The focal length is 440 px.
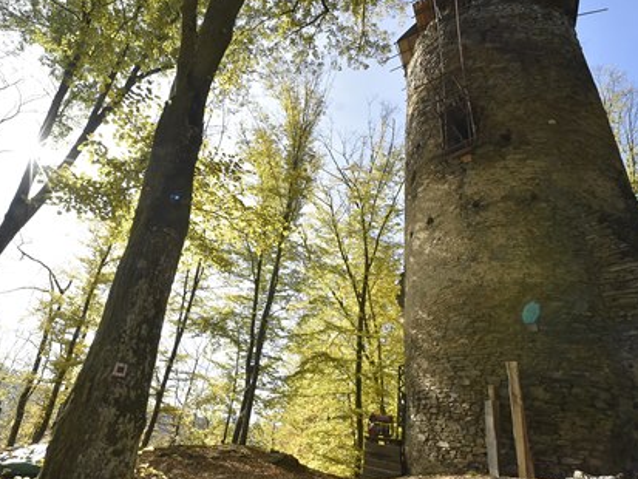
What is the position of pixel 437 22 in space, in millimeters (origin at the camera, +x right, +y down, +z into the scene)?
(2857, -5251, 10622)

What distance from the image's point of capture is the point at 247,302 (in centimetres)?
1435

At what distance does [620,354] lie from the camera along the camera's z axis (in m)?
6.33

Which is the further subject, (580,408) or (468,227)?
(468,227)

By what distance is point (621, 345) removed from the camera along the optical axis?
638 cm

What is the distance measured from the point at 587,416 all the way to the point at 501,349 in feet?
4.34

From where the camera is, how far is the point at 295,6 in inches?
308

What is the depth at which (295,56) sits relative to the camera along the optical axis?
8867 millimetres

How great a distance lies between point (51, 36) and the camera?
27.1 feet

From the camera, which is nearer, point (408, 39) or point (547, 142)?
point (547, 142)

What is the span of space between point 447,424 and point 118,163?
7074 mm

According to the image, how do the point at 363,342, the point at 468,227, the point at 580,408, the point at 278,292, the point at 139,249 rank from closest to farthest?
1. the point at 139,249
2. the point at 580,408
3. the point at 468,227
4. the point at 363,342
5. the point at 278,292

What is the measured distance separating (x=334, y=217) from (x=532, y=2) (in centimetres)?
741

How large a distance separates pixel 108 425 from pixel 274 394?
10.3 meters

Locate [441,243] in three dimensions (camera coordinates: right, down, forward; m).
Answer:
(2.24, 0.07, 8.14)

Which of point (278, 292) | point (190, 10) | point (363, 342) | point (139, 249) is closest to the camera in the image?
point (139, 249)

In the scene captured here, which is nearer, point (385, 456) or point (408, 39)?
point (385, 456)

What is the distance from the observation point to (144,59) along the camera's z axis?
9418 millimetres

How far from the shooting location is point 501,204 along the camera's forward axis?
7694 mm

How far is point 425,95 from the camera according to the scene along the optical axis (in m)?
10.0

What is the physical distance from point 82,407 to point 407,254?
23.0 feet

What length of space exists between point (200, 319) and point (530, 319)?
34.5 feet

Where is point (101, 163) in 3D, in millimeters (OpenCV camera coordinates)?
(-3917, -1369, 7662)
